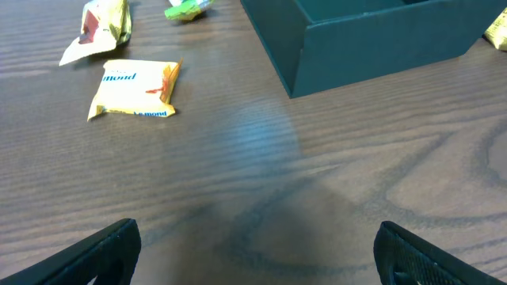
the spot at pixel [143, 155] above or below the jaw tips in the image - above
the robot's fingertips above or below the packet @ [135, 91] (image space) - below
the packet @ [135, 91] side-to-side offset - left 10cm
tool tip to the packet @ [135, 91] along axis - 14cm
